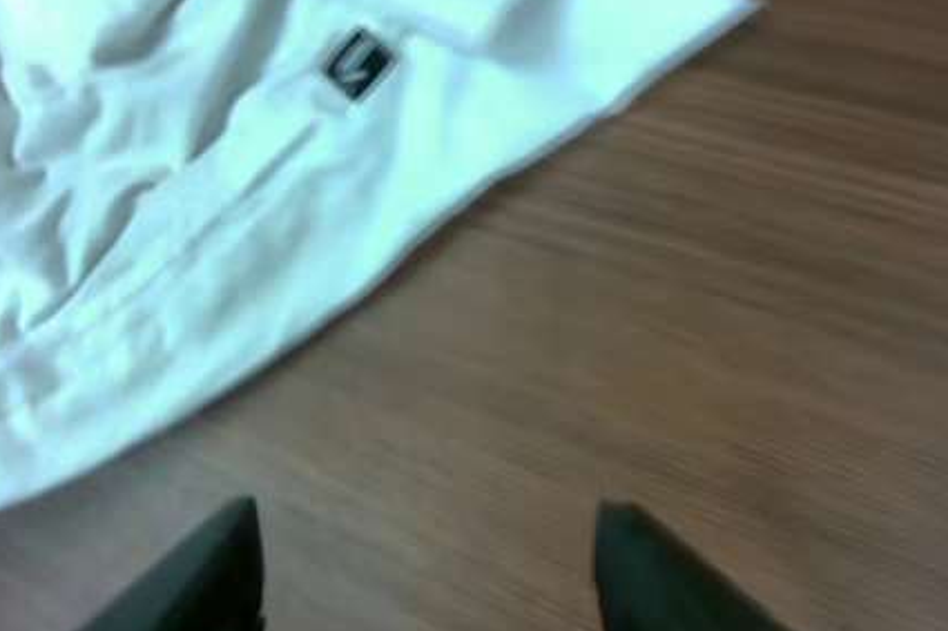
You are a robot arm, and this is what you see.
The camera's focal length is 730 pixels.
### Does reaching the white fabric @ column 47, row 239 mean moving the hand left or right?
Left.

### Along the approach direction, how far is the white fabric past the fingertips? Roughly is fine.
About 164 millimetres.

